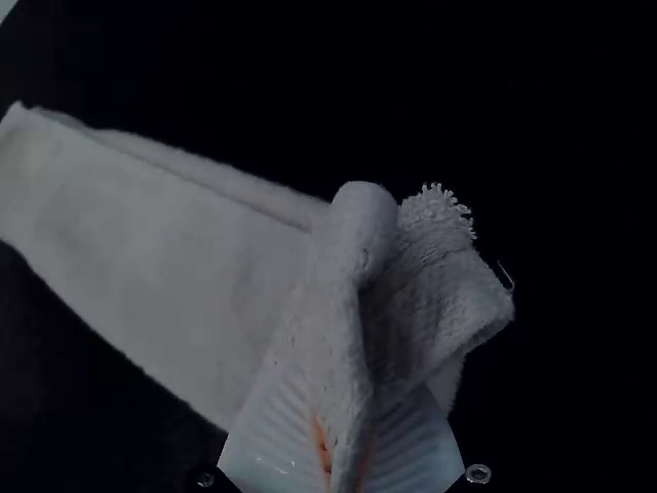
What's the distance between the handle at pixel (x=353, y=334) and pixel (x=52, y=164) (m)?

I'd need a view that shows the handle, and this one doesn't.

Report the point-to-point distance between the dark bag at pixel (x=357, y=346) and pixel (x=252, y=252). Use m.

I can't tell, because I don't see any dark bag.

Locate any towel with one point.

(x=175, y=247)

